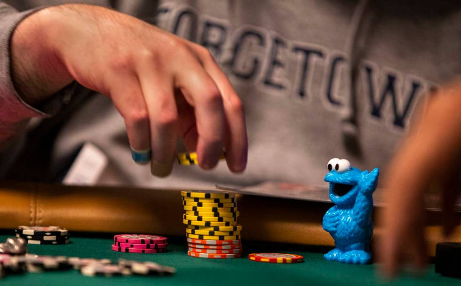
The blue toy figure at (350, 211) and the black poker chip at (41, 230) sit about 231 mm from each other.
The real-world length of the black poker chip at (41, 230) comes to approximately 40 mm.
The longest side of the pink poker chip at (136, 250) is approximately 38 mm.
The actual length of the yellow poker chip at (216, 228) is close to 40 mm.
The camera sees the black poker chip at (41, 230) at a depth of 648 mm.
